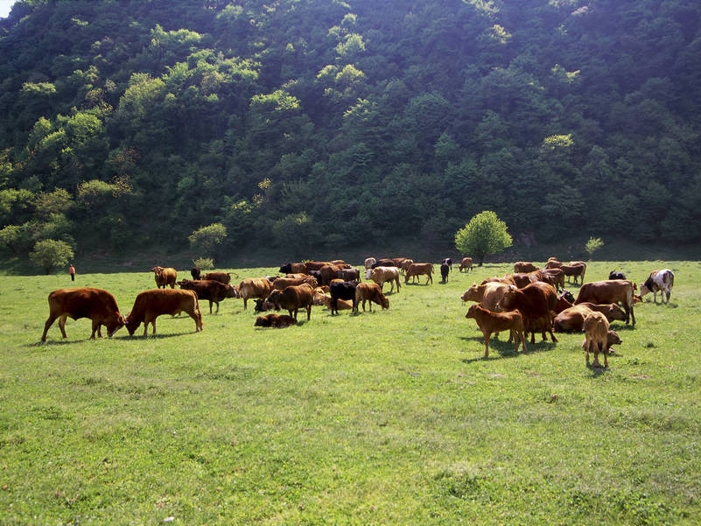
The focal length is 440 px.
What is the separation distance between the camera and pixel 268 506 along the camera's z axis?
530 cm

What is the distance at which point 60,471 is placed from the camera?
605 cm

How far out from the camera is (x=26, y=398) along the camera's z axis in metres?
8.73

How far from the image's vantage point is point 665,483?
546 centimetres

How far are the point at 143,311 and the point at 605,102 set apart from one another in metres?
86.1

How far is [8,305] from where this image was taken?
2238 cm

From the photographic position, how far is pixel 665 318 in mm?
15555

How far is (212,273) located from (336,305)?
9568 mm

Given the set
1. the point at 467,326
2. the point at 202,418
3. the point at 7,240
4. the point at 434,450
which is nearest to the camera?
the point at 434,450

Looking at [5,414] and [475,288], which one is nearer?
[5,414]

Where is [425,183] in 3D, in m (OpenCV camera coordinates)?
(12.17, -12.87, 71.72)

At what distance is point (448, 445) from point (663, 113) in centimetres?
8626

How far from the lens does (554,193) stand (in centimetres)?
6625

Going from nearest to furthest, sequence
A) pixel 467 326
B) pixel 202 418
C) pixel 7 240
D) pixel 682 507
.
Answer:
pixel 682 507, pixel 202 418, pixel 467 326, pixel 7 240

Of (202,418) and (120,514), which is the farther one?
(202,418)

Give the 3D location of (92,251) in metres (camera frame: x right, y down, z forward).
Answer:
(-40.18, -1.77, 69.21)

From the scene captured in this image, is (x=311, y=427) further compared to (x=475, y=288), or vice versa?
(x=475, y=288)

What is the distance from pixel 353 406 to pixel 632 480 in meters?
4.38

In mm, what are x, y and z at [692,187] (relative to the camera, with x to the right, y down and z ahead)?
(49376, -10862, 63959)

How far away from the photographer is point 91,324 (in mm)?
17193

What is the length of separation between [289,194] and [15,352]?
204 ft

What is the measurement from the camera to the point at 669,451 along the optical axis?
20.4 feet

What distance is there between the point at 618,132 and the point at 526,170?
738 inches
